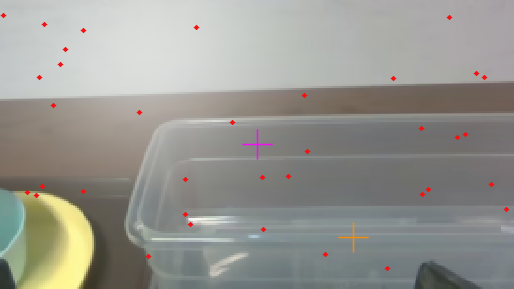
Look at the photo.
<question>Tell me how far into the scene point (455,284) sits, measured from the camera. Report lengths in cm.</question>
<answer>8.9 cm, roughly.</answer>
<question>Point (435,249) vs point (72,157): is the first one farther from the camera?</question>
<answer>nope</answer>
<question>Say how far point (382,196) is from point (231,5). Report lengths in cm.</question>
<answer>Just about 33.2 cm.</answer>
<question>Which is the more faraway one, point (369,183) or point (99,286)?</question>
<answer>Point (369,183), it's more distant.</answer>
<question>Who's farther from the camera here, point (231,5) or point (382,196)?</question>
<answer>My answer is point (231,5).</answer>
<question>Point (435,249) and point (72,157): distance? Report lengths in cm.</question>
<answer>Around 38.7 cm, point to point.</answer>
